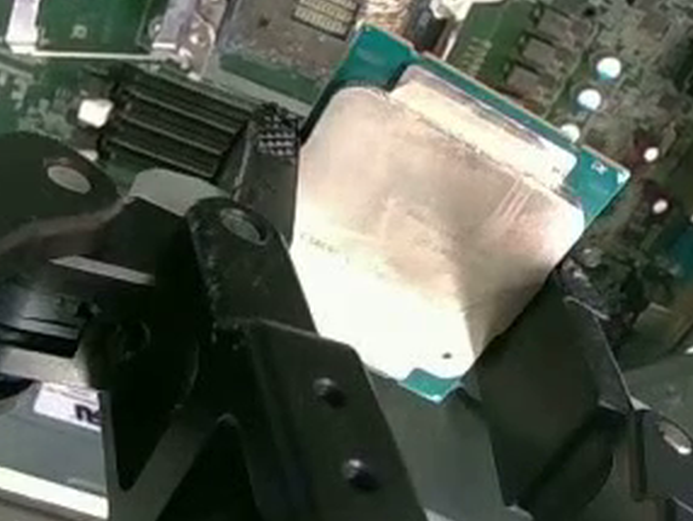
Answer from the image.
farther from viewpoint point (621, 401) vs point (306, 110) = Point (306, 110)
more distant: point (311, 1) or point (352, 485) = Point (311, 1)
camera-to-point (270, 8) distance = 310 mm
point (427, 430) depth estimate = 320 mm
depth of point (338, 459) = 78 mm
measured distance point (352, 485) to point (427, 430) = 247 mm
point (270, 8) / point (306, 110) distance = 38 mm
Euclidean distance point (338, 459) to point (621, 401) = 58 mm
